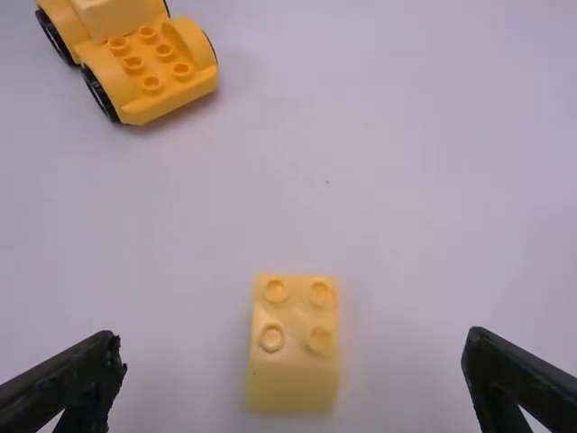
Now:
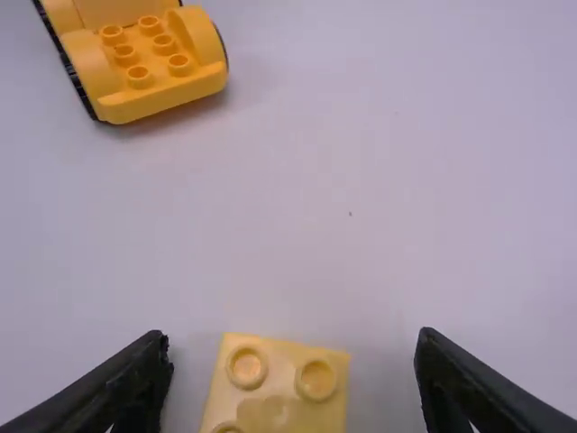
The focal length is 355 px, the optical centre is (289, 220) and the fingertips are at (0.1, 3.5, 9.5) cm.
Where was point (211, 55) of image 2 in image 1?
[205, 60]
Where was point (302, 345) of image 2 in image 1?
[308, 275]
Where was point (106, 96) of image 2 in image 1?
[128, 104]
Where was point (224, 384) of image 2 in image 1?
[262, 302]
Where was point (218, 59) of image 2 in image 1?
[211, 64]
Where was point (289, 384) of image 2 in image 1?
[303, 298]
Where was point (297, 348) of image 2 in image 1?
[305, 277]
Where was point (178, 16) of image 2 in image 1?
[174, 28]
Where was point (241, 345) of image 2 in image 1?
[269, 279]
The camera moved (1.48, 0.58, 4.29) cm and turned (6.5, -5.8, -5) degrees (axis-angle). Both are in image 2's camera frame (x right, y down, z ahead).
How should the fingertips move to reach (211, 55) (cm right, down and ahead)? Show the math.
Same point in image 1: (205, 60)
Lens distortion: small
Without the rotation = (205, 60) rotated by (-6.5, 5.8, 5) degrees = (257, 104)
Parallax in y = 104 - 55 = 49 px
Pixels from centre = 104 - 220 = -116 px
Depth = (focal length * move down - pixels from centre * move ahead) / parallax = (355 * 0.58 - (-116) * 4.29) / 49 = (205.9 - (-497.64)) / 49 = 703.54 / 49 = 14.4 cm
Right of the camera = (x - centre x) * depth / focal length = (211 - 289) * 14.4 / 355 = -3.2 cm
Down from the camera = (y - centre y) * depth / focal length = (55 - 220) * 14.4 / 355 = -6.7 cm
Offset = (right, down, depth) - fingertips = (-3.2, -6.7, 14.4) - (0.1, 3.5, 9.5) = (-3.3, -10.2, 4.9) cm
Between the fingers? no
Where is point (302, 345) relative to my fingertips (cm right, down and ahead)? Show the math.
Same point in image 1: (308, 275)
Lens distortion: small
Without the rotation = (308, 275) rotated by (-6.5, 5.8, 5) degrees = (338, 321)
Parallax in x = 338 - 302 = 36 px
Pixels from centre = 338 - 289 = 49 px
Depth = (focal length * move right - pixels from centre * move ahead) / parallax = (355 * 1.48 - 49 * 4.29) / 36 = (525.4 - 210.21) / 36 = 315.19 / 36 = 8.8 cm
Right of the camera = (x - centre x) * depth / focal length = (302 - 289) * 8.8 / 355 = 0.3 cm
Down from the camera = (y - centre y) * depth / focal length = (345 - 220) * 8.8 / 355 = 3.1 cm
Offset = (right, down, depth) - fingertips = (0.3, 3.1, 8.8) - (0.1, 3.5, 9.5) = (0.2, -0.4, -0.7) cm
Between the fingers? yes
